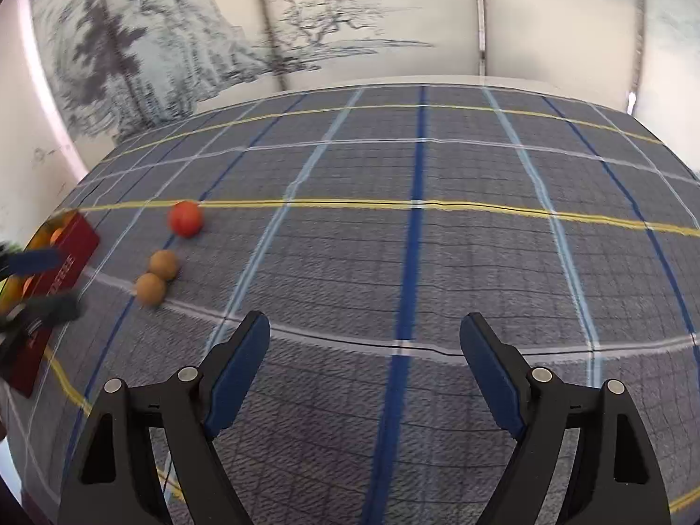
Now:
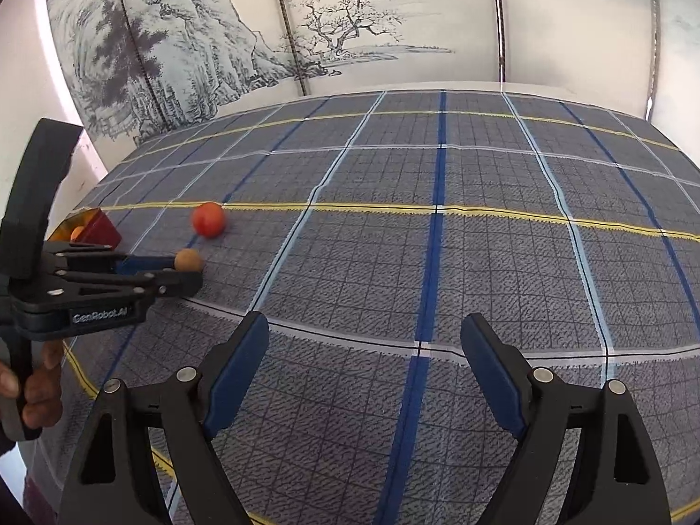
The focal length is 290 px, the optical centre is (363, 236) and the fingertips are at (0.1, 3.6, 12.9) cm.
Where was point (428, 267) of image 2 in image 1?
[407, 263]
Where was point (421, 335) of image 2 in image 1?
[401, 334]
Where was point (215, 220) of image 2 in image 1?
[192, 219]
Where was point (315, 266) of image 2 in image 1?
[293, 264]
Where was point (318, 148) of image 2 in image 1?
[295, 143]
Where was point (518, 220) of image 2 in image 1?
[498, 214]
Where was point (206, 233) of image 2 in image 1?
[183, 233]
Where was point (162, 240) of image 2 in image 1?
[140, 240]
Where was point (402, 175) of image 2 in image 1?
[381, 170]
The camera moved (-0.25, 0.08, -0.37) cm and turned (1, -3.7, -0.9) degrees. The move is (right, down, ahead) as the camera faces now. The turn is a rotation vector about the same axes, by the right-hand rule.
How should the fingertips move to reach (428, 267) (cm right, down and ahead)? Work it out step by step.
Same point in image 1: (407, 263)
Lens distortion: small
Corrected for the turn = (407, 263) rotated by (-1, 3.7, 0.9) degrees = (426, 269)
Disparity in x = 426 - 428 = -2 px, too small to triangulate
Estimated depth ≈ 17.1 cm
Right of the camera = (x - centre x) · depth / focal length = (428 - 363) · 17.1 / 290 = 3.8 cm
Down from the camera = (y - centre y) · depth / focal length = (267 - 236) · 17.1 / 290 = 1.8 cm
Offset = (right, down, depth) - fingertips = (3.8, 1.8, 17.1) - (0.1, 3.6, 12.9) = (3.7, -1.8, 4.2) cm
Is that point where the fingertips would close? no
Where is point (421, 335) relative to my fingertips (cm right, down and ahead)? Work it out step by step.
Same point in image 1: (401, 334)
Lens distortion: small
Corrected for the turn = (401, 334) rotated by (-1, 3.7, 0.9) degrees = (419, 341)
Disparity in y = 341 - 335 = 6 px, too small to triangulate
Estimated depth ≈ 13.9 cm
Right of the camera ≈ 2.9 cm
Down from the camera ≈ 5.0 cm
Offset = (right, down, depth) - fingertips = (2.9, 5.0, 13.9) - (0.1, 3.6, 12.9) = (2.8, 1.4, 1.0) cm
Is that point where the fingertips would close? maybe
